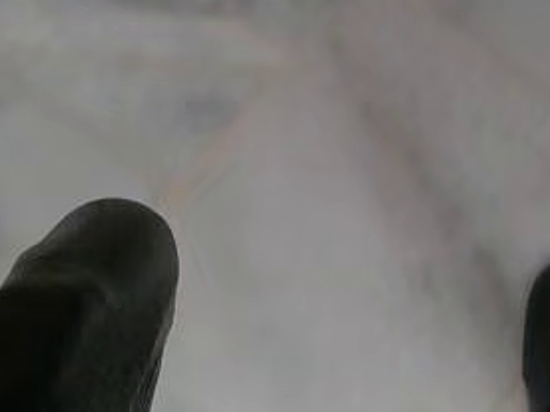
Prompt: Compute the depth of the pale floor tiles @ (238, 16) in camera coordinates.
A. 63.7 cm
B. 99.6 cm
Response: A. 63.7 cm

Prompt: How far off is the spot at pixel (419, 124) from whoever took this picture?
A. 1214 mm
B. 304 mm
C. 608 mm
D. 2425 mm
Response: C. 608 mm

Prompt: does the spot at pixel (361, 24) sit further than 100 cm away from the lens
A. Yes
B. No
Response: B. No

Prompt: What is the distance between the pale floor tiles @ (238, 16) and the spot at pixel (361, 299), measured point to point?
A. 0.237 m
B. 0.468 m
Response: A. 0.237 m

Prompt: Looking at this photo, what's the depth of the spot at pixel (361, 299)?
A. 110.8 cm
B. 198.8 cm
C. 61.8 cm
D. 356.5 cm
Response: C. 61.8 cm

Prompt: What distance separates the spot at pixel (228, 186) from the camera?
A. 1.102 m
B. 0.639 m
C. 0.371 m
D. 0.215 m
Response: B. 0.639 m

